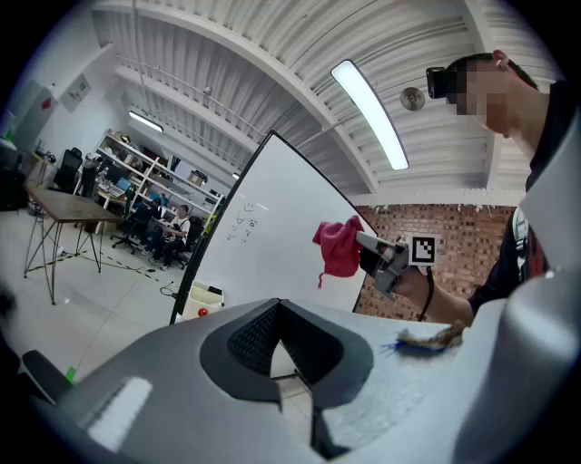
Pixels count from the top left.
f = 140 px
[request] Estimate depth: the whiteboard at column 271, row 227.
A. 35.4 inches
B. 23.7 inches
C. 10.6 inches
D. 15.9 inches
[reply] B
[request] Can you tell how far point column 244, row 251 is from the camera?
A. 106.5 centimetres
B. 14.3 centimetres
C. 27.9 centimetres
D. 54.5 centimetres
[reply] D
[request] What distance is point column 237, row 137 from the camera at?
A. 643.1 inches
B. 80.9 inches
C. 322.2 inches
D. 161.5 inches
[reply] B
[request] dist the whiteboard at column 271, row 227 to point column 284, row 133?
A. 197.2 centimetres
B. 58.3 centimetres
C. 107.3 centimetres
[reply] A
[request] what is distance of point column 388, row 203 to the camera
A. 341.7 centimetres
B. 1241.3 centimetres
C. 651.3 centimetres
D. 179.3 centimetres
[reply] D
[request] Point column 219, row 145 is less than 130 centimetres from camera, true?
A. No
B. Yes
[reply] A
